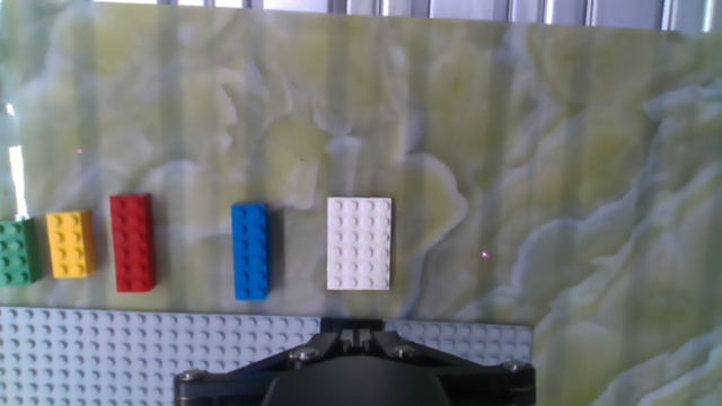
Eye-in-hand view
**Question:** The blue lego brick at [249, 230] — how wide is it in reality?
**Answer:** 0.016 metres

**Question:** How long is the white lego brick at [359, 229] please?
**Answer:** 0.048 metres

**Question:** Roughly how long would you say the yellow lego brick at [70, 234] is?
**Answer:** 0.031 metres

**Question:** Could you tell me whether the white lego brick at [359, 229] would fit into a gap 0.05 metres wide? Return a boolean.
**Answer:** true

